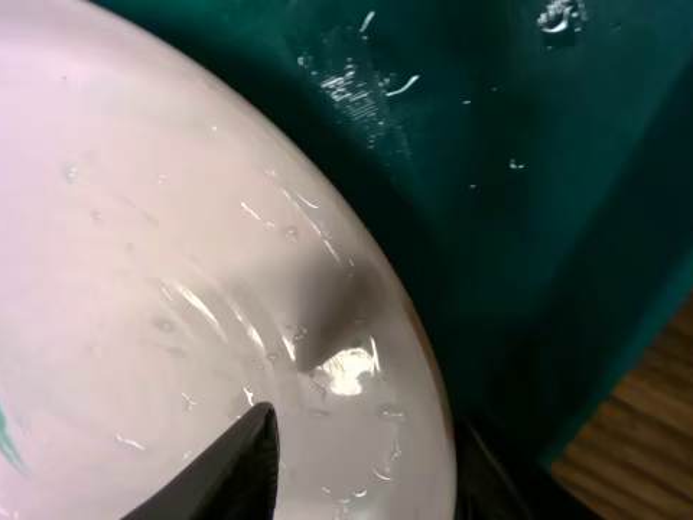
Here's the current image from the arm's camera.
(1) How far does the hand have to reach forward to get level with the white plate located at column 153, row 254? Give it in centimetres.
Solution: Approximately 2.2 centimetres.
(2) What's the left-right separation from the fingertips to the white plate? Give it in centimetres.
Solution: Left 4.6 centimetres.
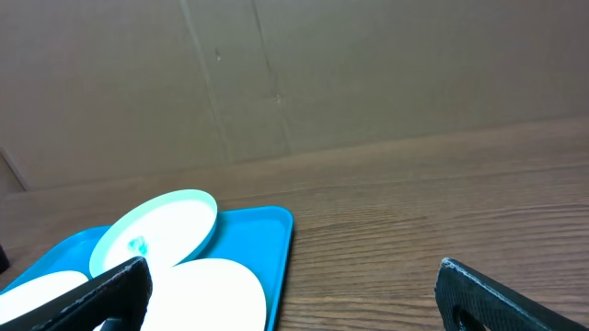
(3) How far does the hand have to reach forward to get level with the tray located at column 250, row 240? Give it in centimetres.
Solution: Approximately 26.1 centimetres.
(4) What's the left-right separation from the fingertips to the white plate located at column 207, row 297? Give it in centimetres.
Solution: Left 9.6 centimetres.
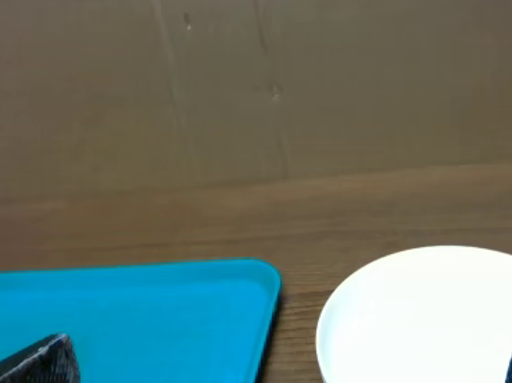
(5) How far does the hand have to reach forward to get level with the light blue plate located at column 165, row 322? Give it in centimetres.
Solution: Approximately 24.9 centimetres.
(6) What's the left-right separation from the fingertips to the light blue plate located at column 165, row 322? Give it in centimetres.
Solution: Left 11.4 centimetres.
